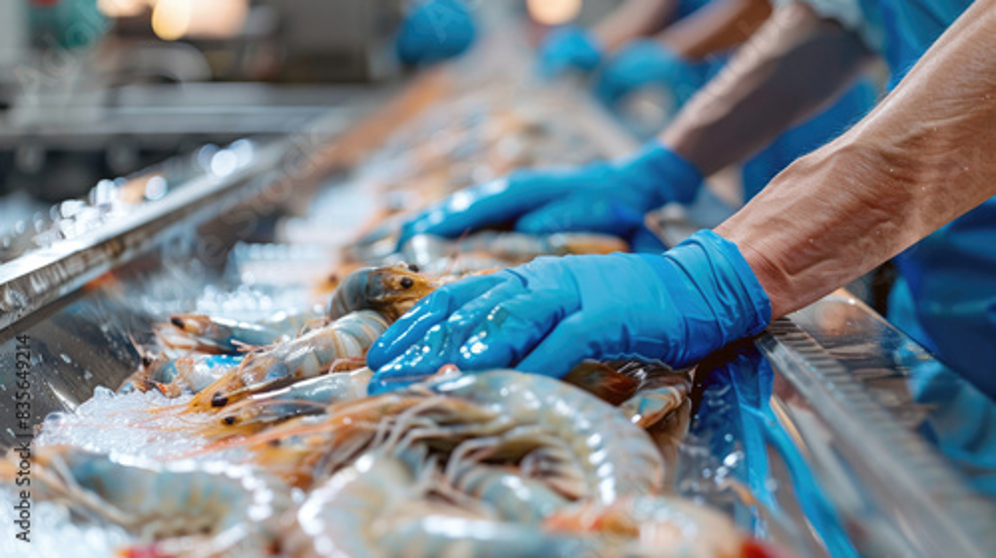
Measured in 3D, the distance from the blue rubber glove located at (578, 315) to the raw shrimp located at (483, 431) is 96 mm.
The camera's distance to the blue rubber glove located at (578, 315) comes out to 600 mm.
